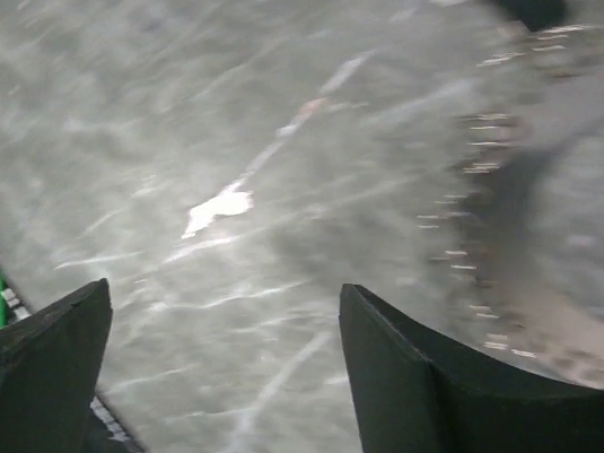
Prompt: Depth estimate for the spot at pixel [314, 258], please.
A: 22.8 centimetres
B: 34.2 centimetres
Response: A

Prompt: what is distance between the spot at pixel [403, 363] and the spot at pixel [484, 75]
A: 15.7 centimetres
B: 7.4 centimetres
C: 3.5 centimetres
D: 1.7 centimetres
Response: A

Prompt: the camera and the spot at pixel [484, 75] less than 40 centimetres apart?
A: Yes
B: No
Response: A

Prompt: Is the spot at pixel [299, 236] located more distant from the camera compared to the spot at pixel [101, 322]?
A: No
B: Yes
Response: B

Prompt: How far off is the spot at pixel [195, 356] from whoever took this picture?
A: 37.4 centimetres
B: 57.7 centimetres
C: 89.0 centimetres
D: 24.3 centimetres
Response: D

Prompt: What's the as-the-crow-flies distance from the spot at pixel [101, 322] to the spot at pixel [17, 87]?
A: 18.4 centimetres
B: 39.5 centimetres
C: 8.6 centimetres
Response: A

